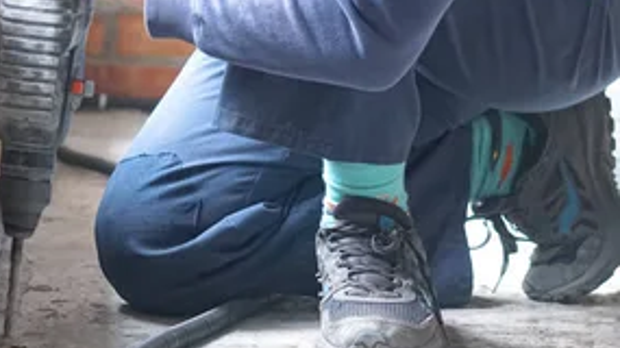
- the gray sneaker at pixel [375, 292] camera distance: 203 centimeters
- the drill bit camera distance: 204 centimeters
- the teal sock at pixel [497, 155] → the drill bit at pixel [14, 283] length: 53 centimeters
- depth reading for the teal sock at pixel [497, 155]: 225 centimeters
